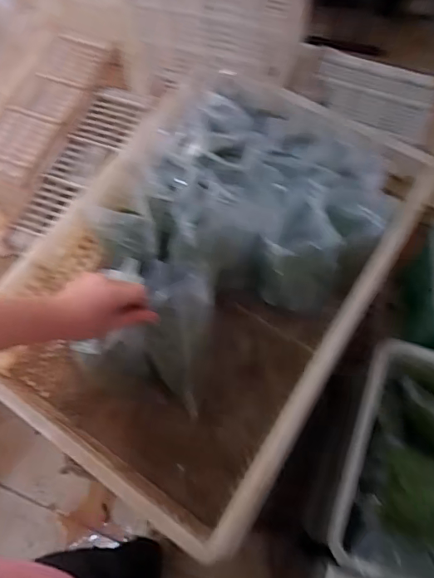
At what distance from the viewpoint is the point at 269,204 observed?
729 mm

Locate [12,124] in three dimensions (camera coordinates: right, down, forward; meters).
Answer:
(-0.472, -0.381, 1.082)

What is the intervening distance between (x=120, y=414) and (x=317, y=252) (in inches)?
16.09

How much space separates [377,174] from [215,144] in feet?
0.87

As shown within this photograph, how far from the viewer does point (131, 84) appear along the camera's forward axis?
1114 mm

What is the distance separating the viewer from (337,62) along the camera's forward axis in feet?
4.08

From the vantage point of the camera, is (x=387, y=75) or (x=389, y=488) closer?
(x=389, y=488)

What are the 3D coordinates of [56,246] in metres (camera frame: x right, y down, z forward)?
(-0.248, -0.067, 0.734)

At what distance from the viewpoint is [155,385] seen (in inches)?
27.28

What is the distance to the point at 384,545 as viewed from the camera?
738 mm

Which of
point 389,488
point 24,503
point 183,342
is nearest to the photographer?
point 183,342

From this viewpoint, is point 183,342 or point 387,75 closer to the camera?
point 183,342

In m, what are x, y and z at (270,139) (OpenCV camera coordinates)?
(0.084, -0.235, 0.740)

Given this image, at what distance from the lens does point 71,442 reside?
2.013 ft

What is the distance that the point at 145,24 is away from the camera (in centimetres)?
92.2

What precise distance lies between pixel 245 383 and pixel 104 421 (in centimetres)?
23.8

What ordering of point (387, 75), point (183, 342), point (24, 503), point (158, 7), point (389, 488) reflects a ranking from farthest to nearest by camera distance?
point (24, 503) > point (387, 75) > point (158, 7) > point (389, 488) > point (183, 342)

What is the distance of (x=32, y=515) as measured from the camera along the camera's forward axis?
134.5 cm

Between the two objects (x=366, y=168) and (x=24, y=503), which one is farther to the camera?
(x=24, y=503)

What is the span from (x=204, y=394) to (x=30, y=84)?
0.88 m

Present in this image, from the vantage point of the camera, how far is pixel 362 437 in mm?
814

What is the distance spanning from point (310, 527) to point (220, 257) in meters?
0.67

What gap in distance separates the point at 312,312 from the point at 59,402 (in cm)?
44.0
